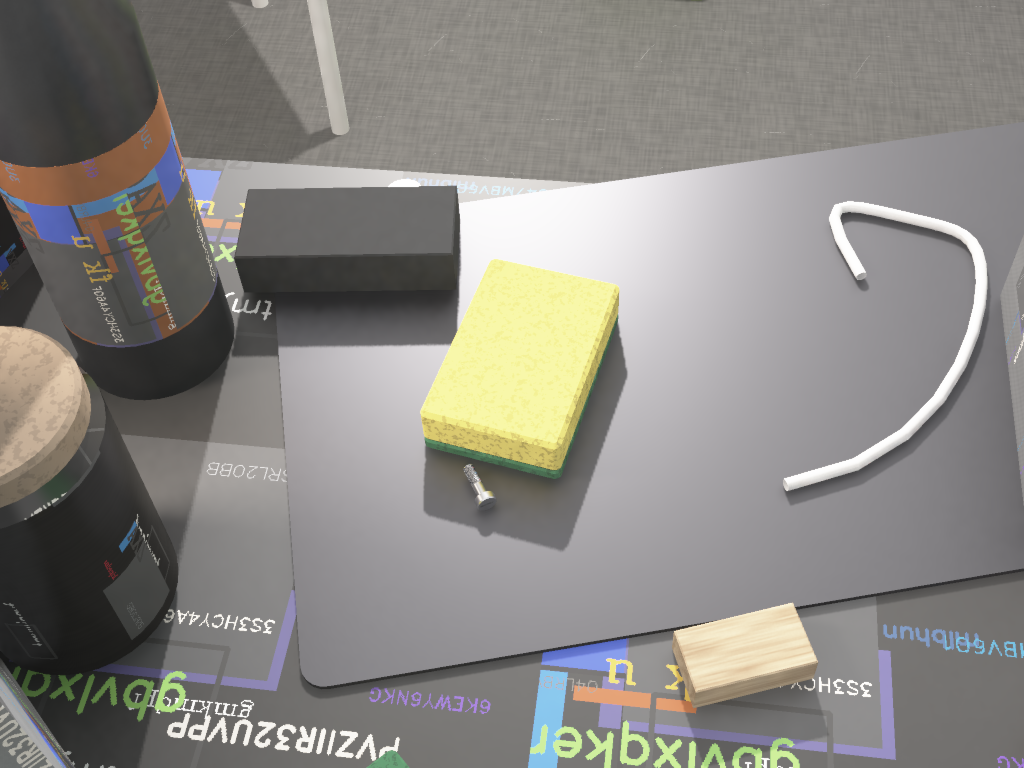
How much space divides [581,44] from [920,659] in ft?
5.836

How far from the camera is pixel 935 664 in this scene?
0.523m

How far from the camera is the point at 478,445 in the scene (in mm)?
580

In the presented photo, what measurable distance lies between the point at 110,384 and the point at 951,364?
401 mm

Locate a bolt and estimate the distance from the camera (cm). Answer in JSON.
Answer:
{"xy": [481, 493], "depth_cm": 56.8}

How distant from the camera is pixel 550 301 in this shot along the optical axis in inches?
24.17

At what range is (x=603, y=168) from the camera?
6.492 feet

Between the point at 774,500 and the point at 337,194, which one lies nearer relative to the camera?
the point at 774,500

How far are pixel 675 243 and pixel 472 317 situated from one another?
0.416ft

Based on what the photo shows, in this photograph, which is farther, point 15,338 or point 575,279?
point 575,279

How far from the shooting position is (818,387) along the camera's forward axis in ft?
1.998

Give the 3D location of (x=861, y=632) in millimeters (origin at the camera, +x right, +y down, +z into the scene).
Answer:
(144, 102, 533)

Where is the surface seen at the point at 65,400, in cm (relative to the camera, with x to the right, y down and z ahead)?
(-15.6, 0.6, 45.2)

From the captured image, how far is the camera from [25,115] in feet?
1.591

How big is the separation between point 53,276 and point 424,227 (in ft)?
0.590

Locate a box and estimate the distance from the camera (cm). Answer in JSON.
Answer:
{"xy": [349, 239], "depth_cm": 64.4}

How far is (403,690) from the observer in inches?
20.68

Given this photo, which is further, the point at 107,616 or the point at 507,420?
the point at 507,420

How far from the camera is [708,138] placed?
2011 millimetres
